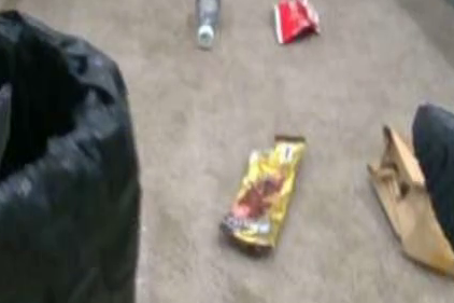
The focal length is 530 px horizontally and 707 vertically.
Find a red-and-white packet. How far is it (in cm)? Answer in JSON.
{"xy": [296, 18], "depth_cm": 115.1}
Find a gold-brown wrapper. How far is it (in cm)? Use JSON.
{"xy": [267, 193], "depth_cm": 74.6}
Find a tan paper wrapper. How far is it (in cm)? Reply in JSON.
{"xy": [412, 212], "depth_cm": 67.1}
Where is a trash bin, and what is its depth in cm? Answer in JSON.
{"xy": [44, 250], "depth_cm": 34.1}
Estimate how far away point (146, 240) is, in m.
0.702
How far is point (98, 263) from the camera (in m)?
0.382
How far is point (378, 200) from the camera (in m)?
0.746
